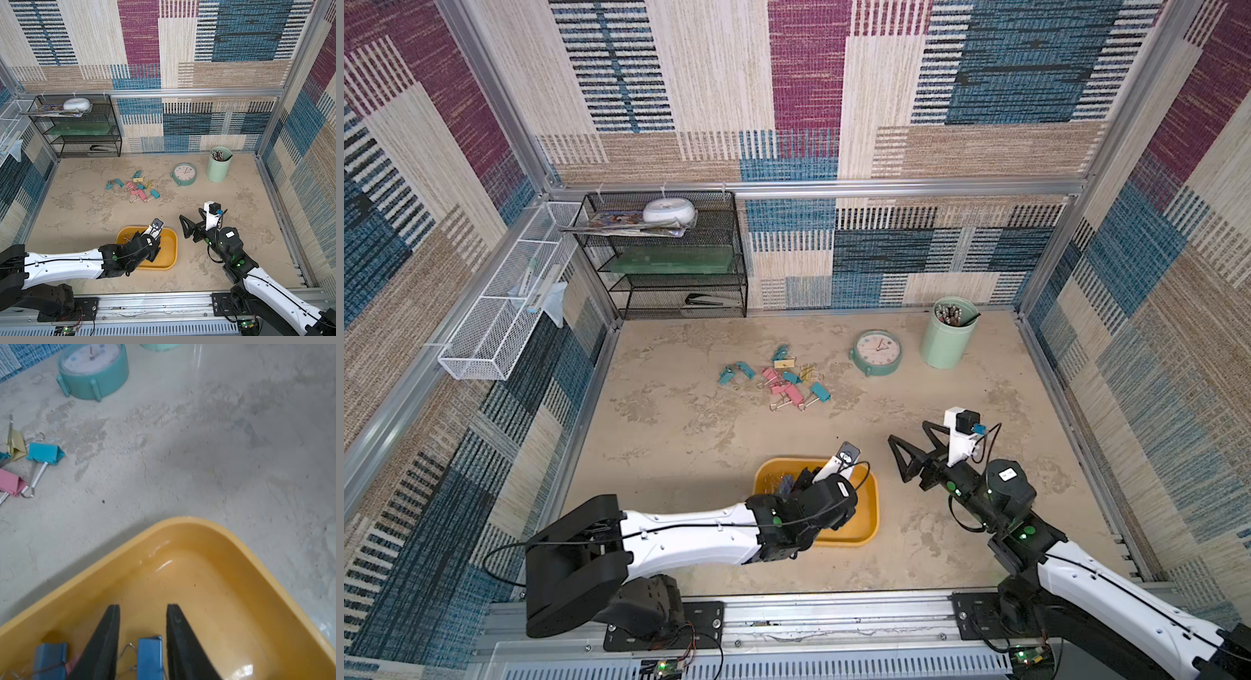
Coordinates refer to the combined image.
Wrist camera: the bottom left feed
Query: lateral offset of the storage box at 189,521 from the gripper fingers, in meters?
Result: right: 0.033
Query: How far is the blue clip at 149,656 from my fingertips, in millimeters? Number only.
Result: 69
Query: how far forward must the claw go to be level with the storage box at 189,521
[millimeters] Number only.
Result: 57
